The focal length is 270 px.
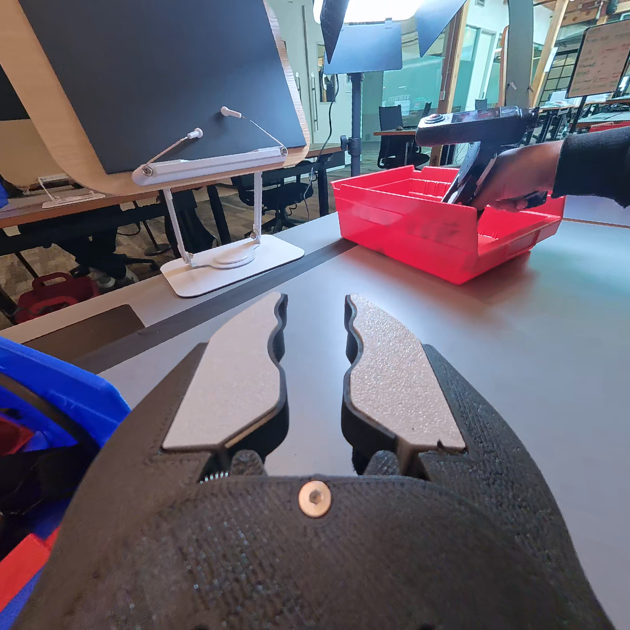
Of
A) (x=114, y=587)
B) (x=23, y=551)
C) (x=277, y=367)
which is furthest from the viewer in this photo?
(x=23, y=551)

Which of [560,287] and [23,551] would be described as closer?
[23,551]

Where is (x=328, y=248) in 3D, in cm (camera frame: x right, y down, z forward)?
(2.6, -12.5, 50.3)

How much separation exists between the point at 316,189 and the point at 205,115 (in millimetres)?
3921

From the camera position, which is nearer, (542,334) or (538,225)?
(542,334)

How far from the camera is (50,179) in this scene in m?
1.189

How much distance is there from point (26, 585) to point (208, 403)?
0.134m

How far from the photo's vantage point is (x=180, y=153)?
1.115ft

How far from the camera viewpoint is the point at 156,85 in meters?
0.324

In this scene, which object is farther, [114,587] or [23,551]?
[23,551]

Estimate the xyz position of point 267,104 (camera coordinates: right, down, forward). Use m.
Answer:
(-0.070, -0.312, 0.400)

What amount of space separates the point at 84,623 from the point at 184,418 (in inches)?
1.39

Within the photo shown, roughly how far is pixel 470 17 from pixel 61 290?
23.504 feet

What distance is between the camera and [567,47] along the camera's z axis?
15.268 ft

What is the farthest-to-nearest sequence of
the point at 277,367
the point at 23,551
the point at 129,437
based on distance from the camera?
the point at 23,551, the point at 277,367, the point at 129,437

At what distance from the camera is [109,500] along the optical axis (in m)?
0.053

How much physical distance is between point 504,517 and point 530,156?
1.338ft

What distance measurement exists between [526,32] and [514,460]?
1.385 metres

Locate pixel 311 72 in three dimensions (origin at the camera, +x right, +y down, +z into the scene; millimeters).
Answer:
(-58, -4181, 4649)

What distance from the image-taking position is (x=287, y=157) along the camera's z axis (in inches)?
16.82

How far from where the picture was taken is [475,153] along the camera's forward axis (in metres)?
0.346

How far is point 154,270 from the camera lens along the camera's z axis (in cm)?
221.8

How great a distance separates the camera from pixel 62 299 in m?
1.303
